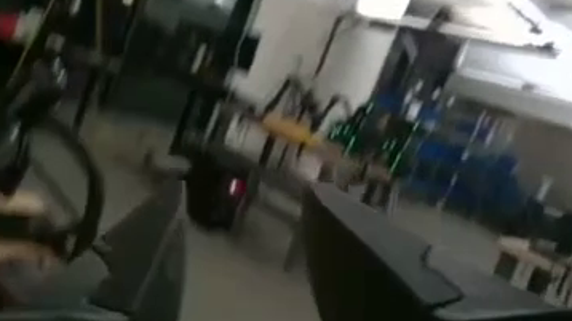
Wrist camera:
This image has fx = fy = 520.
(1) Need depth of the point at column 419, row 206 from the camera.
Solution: 16.4 ft
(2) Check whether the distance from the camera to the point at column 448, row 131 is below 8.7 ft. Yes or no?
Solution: no
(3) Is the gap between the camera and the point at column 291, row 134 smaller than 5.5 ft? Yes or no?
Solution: no
